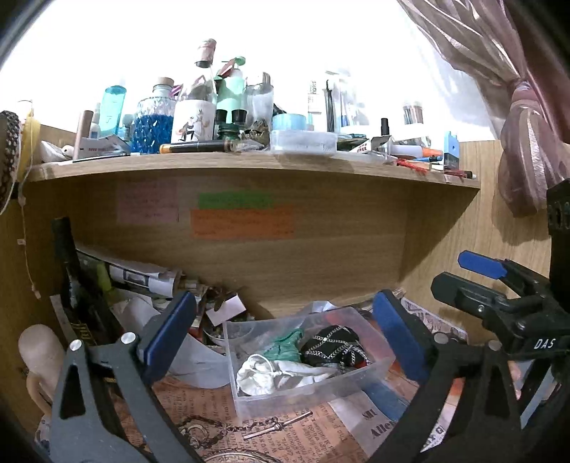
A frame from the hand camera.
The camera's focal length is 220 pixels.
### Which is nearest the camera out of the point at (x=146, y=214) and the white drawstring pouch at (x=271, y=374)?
the white drawstring pouch at (x=271, y=374)

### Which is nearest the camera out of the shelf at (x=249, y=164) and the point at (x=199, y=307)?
the shelf at (x=249, y=164)

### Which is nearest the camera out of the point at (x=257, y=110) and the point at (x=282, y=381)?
the point at (x=282, y=381)

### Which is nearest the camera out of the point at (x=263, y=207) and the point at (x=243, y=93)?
the point at (x=243, y=93)

